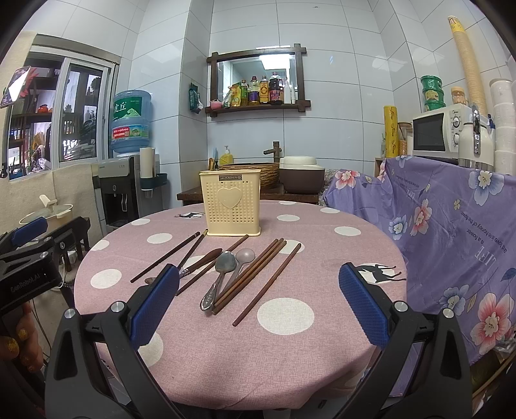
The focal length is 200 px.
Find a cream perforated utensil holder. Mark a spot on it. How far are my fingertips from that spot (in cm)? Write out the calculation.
Where the fingertips would meet: at (260, 262), depth ≈ 12.9 cm
Cream perforated utensil holder: at (230, 192), depth ≈ 45.1 cm
Ahead = object depth − fingertip depth = 45.1 − 12.9 = 32.2 cm
Right of the fingertips ≈ -6.6 cm
Down from the fingertips ≈ -7.1 cm
Straight-line distance = √(ahead² + right² + down²) = √(32.2² + (-6.6)² + (-7.1)²) = 33.6 cm
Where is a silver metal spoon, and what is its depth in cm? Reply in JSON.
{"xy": [226, 262], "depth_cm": 33.6}
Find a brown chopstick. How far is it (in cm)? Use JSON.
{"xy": [292, 253], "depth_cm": 37.8}
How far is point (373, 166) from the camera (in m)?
1.29
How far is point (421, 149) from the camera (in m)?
0.77
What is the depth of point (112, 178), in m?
0.91
